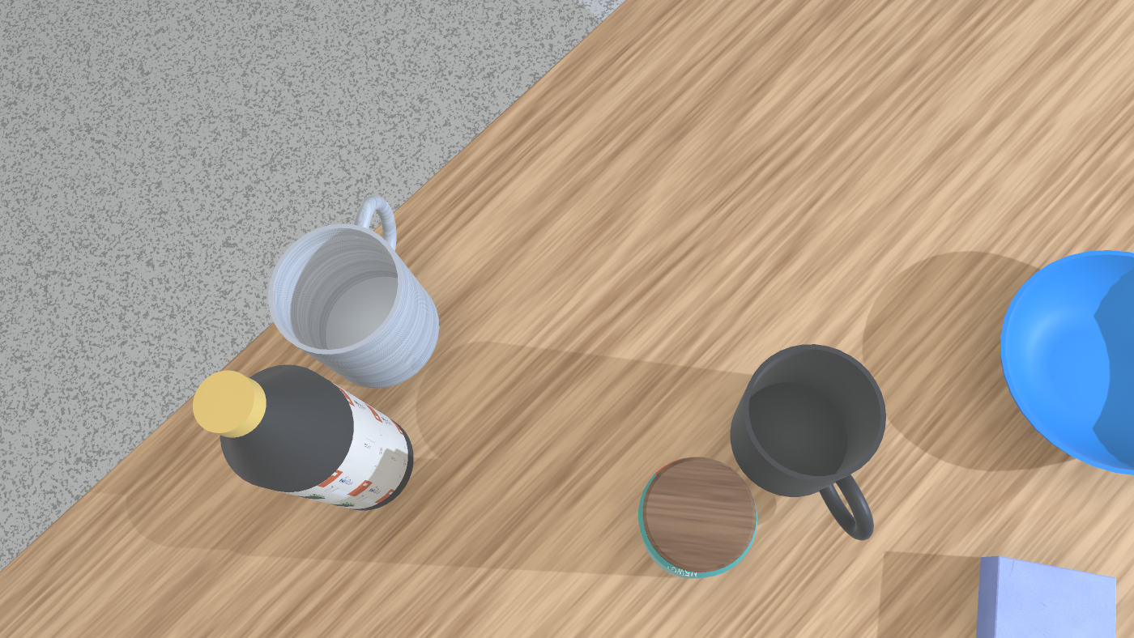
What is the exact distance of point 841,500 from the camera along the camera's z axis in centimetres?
54.1

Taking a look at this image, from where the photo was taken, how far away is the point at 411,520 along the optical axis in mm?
586

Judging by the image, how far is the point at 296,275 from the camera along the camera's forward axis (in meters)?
0.568

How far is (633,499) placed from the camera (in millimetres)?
576

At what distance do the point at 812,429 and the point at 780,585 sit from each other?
0.342 feet

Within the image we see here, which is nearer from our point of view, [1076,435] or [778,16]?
[1076,435]

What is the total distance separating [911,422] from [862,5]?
330mm

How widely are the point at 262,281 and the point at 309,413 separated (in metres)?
1.059

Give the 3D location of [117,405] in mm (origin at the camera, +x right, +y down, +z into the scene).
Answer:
(-730, 140, 1386)

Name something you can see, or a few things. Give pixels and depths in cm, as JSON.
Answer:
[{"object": "bottle", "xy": [305, 436], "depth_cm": 44.0}]

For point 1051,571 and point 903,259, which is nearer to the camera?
point 1051,571

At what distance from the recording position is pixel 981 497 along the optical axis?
555mm

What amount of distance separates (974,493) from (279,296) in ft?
1.538

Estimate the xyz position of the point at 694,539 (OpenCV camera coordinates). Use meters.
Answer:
(0.065, 0.112, 0.433)

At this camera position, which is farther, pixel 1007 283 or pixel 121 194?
pixel 121 194

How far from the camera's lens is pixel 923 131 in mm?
634

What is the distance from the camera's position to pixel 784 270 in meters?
0.613

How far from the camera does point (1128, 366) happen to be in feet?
1.858
